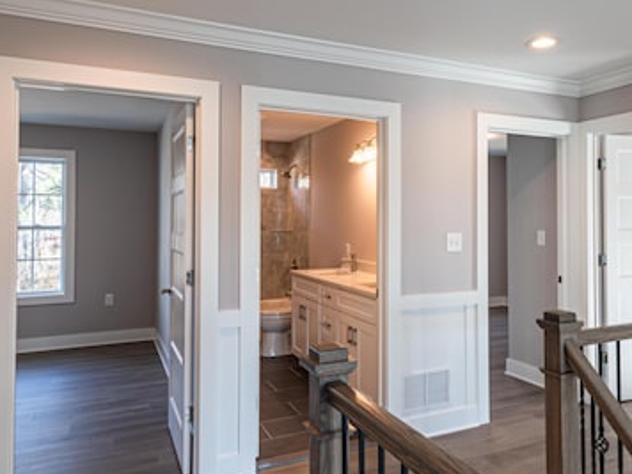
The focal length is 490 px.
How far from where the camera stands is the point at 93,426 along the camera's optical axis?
312cm

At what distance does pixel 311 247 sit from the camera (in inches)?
229

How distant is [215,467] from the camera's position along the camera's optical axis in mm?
2462

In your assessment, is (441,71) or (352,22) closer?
(352,22)

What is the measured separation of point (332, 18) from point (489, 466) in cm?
258

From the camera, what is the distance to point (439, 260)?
3.31m

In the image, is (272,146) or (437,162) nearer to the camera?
(437,162)

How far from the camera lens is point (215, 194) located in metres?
2.56

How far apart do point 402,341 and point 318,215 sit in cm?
271

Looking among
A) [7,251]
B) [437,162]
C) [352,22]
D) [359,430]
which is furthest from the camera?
[437,162]

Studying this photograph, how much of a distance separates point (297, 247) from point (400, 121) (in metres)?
3.02

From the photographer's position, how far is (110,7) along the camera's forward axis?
2.38 m

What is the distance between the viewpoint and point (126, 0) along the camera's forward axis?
2337 millimetres

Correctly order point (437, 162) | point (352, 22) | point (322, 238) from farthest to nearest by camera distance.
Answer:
point (322, 238), point (437, 162), point (352, 22)

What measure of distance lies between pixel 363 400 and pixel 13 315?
181 centimetres

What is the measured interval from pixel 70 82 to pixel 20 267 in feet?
12.1

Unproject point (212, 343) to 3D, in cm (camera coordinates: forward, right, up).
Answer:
(251, -56, -57)

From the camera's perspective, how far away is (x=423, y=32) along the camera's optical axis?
113 inches

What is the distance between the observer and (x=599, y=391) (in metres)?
1.82

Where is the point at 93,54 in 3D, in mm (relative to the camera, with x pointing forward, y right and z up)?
(2370, -1087, 877)

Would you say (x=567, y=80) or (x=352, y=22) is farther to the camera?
(x=567, y=80)

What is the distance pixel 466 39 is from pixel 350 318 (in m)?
1.96

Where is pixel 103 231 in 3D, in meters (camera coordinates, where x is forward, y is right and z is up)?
(5.61, -2.52, 0.05)
